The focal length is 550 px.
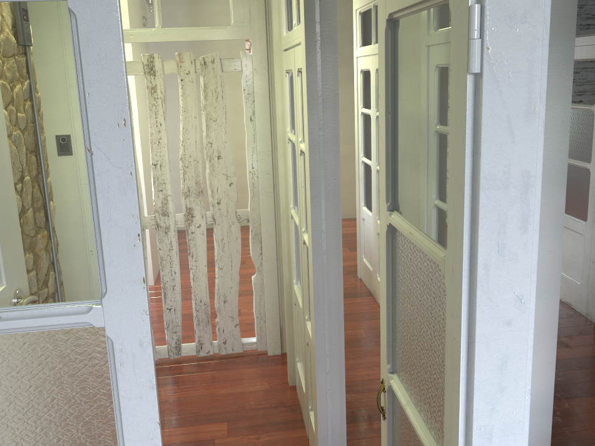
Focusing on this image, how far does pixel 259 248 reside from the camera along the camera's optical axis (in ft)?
12.6

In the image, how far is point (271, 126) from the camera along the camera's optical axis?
3609mm

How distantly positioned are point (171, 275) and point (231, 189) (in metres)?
0.73

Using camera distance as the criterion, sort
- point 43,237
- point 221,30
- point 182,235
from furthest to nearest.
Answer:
point 182,235, point 221,30, point 43,237

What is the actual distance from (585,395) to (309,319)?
1.86 metres

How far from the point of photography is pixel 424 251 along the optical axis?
111 cm

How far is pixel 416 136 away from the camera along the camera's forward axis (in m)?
1.14

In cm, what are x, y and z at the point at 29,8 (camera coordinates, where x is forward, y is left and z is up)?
(74, 37, 29)

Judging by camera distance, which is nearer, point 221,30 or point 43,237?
point 43,237

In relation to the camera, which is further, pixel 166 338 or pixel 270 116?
pixel 166 338

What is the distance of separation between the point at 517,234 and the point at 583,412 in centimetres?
287

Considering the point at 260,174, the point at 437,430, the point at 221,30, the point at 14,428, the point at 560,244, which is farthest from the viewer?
the point at 260,174

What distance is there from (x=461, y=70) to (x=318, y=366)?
1622mm

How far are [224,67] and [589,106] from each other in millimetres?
2733

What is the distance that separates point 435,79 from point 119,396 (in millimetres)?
770

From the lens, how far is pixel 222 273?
3862 millimetres

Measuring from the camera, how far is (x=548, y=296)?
2.31 m

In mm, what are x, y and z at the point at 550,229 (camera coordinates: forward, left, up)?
(2239, -1021, -27)

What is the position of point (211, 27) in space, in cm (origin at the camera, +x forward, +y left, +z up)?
(340, 54, 122)

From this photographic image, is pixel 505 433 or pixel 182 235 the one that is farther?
pixel 182 235

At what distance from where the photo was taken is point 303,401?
3216mm

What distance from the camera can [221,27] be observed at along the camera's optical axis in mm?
3410

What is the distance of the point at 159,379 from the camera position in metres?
3.75
